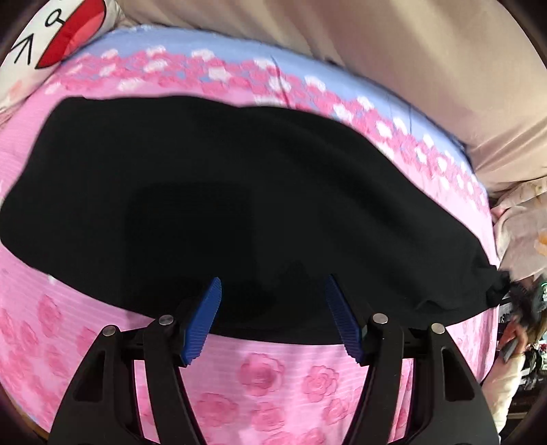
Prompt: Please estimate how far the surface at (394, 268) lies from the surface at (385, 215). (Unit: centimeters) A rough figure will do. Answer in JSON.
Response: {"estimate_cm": 6}

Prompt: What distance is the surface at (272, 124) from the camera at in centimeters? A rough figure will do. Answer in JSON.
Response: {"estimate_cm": 20}

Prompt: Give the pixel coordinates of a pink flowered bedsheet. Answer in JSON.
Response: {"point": [267, 377]}

